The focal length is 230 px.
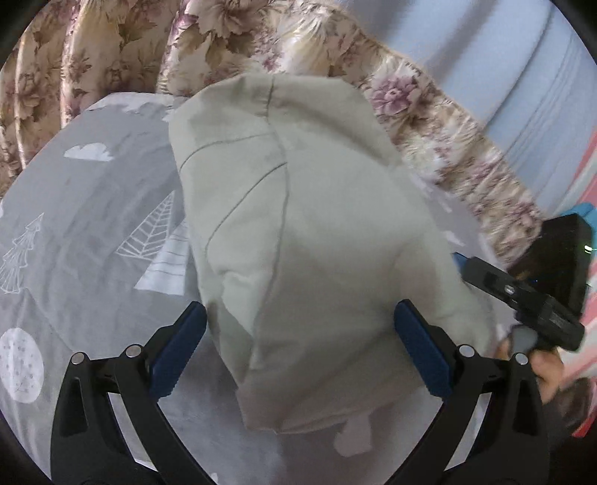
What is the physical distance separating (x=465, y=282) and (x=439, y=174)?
0.569m

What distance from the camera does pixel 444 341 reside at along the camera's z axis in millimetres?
70

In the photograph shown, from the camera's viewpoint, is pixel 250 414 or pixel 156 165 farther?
pixel 156 165

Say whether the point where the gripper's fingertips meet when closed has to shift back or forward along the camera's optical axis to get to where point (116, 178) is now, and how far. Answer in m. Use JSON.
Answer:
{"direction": "forward", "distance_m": 0.031}

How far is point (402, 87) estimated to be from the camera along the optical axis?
15.59 inches

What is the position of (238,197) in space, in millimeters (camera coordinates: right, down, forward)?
(-29, -21, 108)

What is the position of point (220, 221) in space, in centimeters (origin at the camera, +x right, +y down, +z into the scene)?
(-3.8, -0.9, 10.7)

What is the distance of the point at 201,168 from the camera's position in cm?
11.2

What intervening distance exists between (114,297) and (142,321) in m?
0.026

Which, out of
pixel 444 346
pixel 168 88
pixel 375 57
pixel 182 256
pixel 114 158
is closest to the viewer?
pixel 444 346

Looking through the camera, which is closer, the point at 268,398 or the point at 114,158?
the point at 268,398

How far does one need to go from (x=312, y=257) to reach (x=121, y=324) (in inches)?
4.81

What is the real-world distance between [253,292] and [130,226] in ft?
0.404

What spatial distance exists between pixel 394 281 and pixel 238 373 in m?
0.095

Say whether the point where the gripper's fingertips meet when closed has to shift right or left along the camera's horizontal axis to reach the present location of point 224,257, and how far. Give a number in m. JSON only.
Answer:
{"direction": "left", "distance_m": 0.035}

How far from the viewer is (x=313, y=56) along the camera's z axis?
304 mm

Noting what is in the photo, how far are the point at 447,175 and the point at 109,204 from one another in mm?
756

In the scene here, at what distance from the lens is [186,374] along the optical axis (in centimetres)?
10.4

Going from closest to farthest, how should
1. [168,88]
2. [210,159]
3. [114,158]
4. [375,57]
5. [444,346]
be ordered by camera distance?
1. [444,346]
2. [210,159]
3. [114,158]
4. [168,88]
5. [375,57]

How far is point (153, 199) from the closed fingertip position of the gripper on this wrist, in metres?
0.146

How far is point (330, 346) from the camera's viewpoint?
101 mm

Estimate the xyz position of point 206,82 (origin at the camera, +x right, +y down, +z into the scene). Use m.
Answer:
(-0.183, -0.312, 0.353)

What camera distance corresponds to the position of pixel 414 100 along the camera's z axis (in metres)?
0.426

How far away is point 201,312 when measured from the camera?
10.6 centimetres

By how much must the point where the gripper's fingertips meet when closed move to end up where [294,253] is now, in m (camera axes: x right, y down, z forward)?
(-0.001, -0.028, -0.026)

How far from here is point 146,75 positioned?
32.8cm
